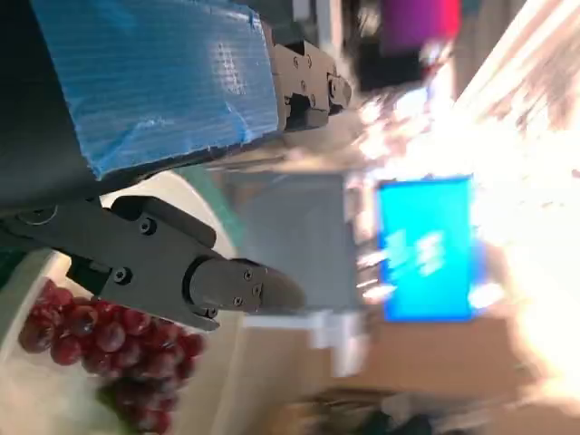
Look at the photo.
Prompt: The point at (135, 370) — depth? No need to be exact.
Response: Approximately 10 in.

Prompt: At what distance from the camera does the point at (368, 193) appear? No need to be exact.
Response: That's 72 in.

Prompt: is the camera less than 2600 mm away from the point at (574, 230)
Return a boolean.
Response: false

